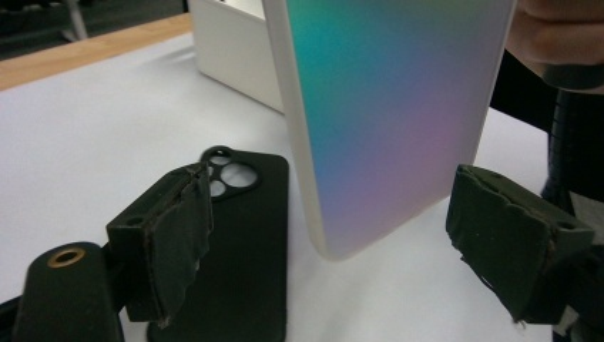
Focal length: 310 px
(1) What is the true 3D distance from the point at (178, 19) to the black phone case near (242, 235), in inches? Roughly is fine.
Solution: 18 inches.
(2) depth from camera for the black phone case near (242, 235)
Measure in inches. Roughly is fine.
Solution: 9 inches.
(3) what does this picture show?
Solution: an open gripper around an upright iridescent object with a pale edge, with a black phone case lying on the white table nearby.
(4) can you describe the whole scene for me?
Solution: a gripper with two dark, worn-looking jaws is open over a white tabletop. between the jaws is an upright, pale-edged object with a shiny multicolored face, and a black phone case lies flat on the table next to it. there's a white box-like thing behind them and part of a hand at the upper right.
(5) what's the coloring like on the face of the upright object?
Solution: a teal to purple iridescent gradient
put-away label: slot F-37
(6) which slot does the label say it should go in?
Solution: slot F-37
